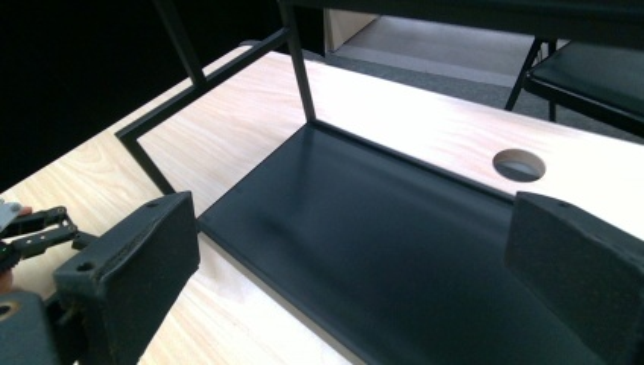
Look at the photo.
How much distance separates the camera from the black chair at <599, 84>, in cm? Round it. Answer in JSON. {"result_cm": 73}
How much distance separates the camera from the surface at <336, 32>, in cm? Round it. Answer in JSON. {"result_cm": 174}
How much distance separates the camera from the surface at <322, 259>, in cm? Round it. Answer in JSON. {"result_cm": 29}
